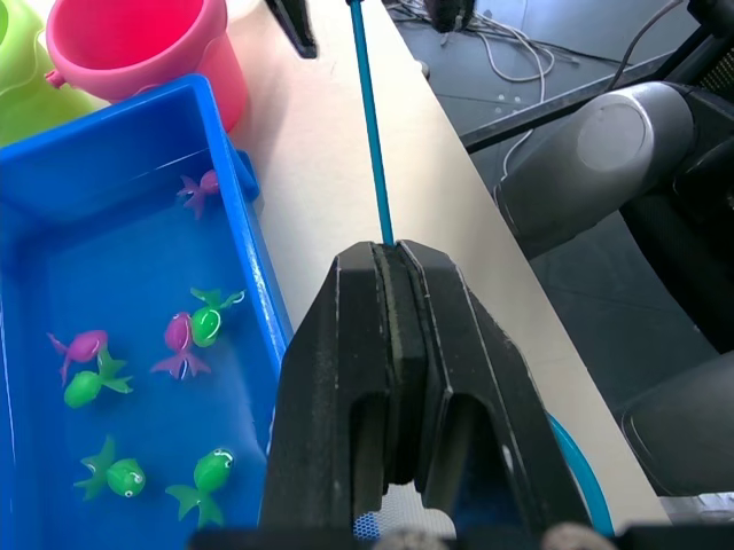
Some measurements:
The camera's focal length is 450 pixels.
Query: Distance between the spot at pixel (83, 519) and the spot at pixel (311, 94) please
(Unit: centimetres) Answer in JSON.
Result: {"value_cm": 31.8}
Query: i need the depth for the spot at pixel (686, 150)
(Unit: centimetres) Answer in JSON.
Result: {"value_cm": 37.5}
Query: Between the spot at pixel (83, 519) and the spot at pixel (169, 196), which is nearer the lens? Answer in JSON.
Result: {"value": "spot at pixel (83, 519)"}
